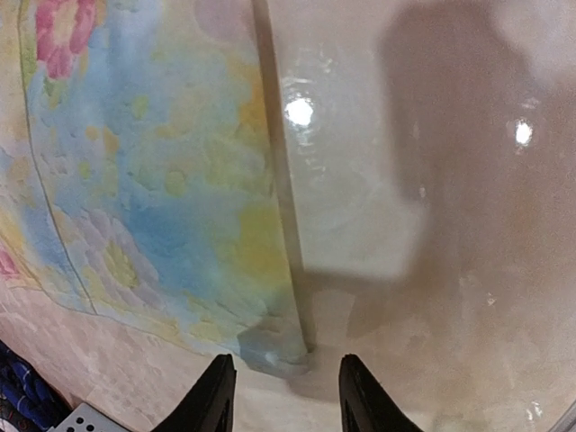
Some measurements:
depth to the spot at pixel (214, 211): 9.6 cm
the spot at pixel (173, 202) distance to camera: 10.0 cm
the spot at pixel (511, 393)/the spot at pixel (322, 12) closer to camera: The spot at pixel (322, 12)
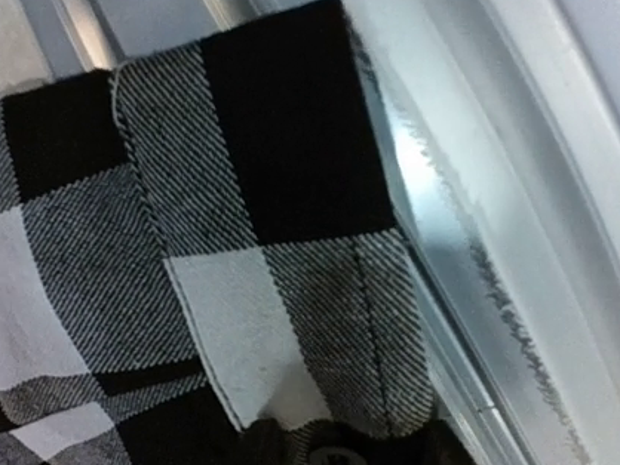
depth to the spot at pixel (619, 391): 8.3 cm
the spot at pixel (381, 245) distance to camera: 8.0 cm
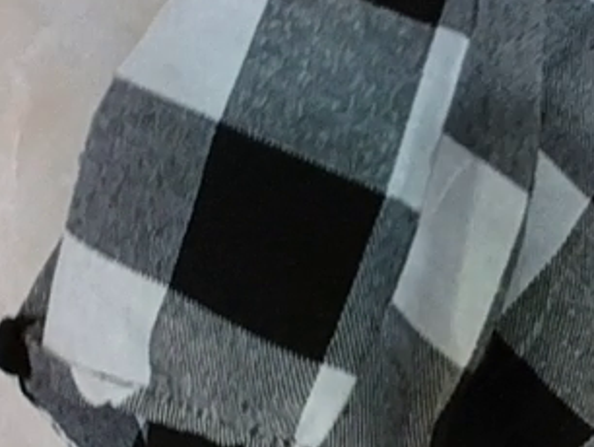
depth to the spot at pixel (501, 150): 13.8 cm
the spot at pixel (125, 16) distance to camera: 17.9 cm
